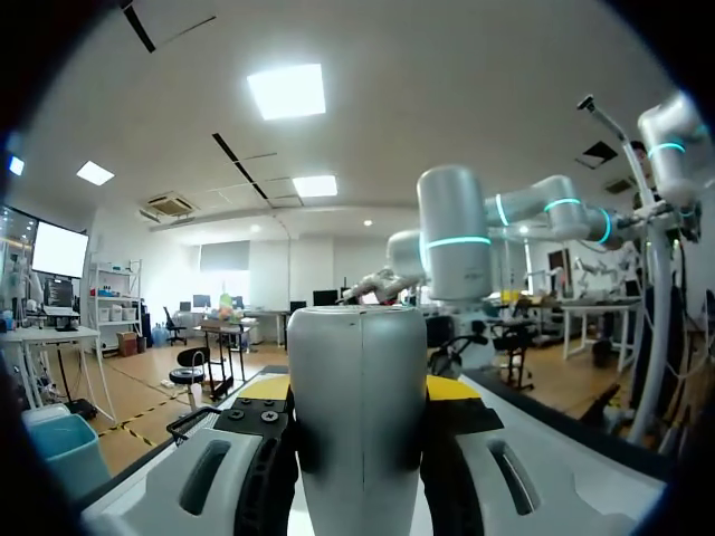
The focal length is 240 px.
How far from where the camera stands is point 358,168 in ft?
9.33

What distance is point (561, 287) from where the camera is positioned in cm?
377.0

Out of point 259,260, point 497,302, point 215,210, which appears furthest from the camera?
point 259,260

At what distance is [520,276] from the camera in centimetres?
416.1

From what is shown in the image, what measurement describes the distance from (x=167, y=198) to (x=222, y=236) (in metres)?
1.97

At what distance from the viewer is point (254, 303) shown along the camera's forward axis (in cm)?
466.1

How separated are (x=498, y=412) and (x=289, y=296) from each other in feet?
15.54

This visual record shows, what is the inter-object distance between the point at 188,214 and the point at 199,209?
0.39 meters

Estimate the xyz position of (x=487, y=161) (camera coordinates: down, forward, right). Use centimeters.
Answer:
(-148.1, 248.1, 160.3)

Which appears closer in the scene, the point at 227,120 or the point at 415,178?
the point at 227,120

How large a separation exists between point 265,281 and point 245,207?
169.6 cm

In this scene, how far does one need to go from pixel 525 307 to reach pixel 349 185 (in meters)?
2.90

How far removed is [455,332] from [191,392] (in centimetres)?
196.3

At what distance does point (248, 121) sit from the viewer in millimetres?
1676

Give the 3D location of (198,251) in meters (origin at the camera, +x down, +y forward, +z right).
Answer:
(-0.605, 4.799, -4.059)

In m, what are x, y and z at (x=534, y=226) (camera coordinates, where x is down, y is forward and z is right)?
(-1.091, 4.075, 3.725)

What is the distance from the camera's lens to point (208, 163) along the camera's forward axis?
2175mm

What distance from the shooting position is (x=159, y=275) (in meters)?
3.72

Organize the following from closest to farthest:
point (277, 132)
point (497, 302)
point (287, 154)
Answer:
point (277, 132) → point (287, 154) → point (497, 302)

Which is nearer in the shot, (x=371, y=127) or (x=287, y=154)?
(x=371, y=127)

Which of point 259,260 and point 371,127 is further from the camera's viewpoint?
point 259,260

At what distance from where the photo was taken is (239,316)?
7.192 feet

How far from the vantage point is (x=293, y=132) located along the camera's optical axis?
1.99 m
